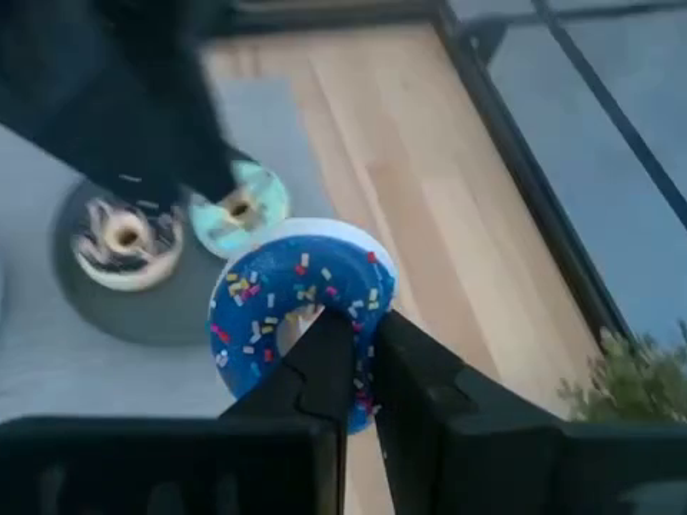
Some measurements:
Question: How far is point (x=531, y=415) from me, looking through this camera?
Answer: 2.5in

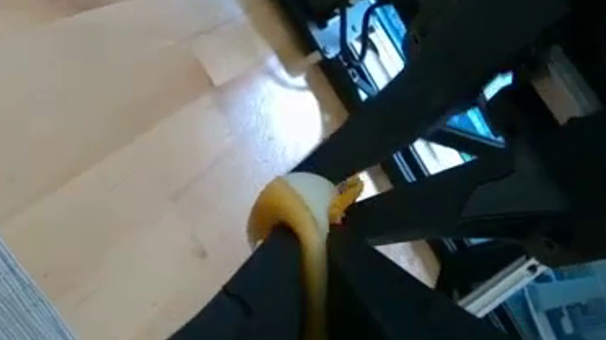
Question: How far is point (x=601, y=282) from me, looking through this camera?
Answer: 87.1in

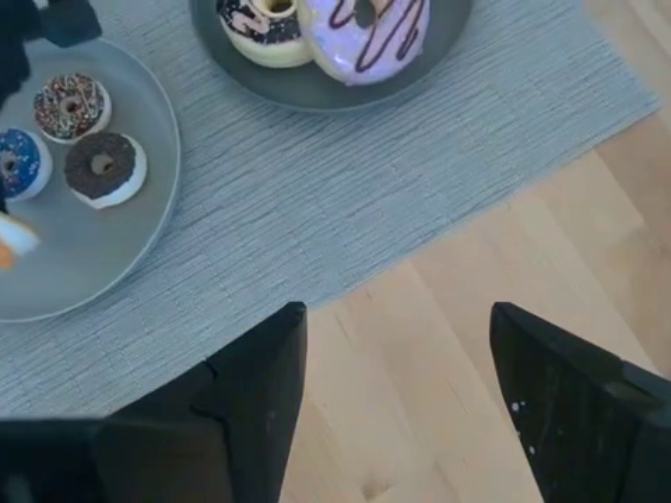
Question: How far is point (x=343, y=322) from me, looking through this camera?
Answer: 11.2in

